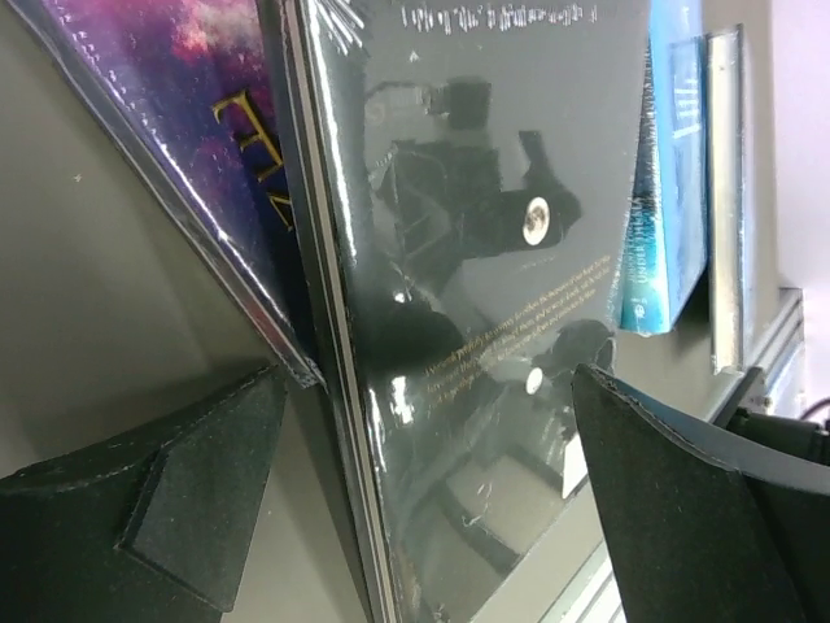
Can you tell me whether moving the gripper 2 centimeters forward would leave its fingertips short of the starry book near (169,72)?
yes
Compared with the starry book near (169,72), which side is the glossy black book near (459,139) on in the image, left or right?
right
